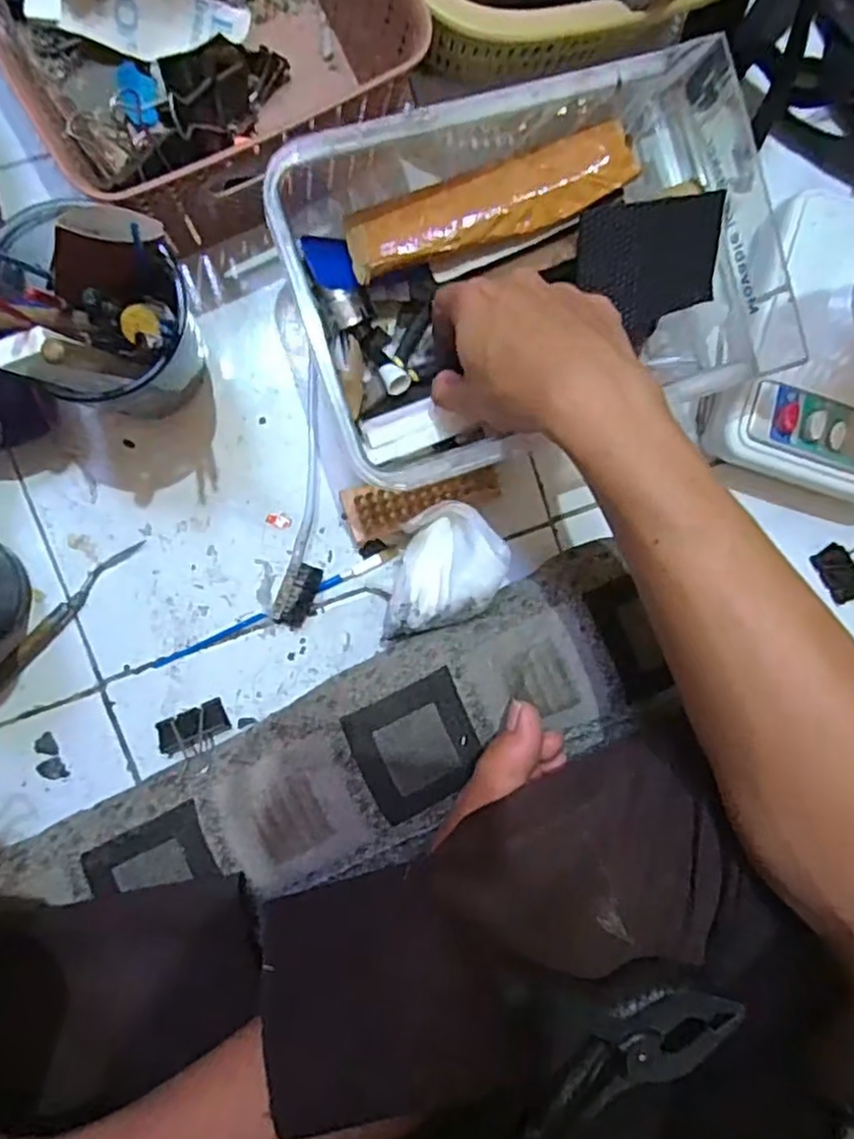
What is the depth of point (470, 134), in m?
0.342
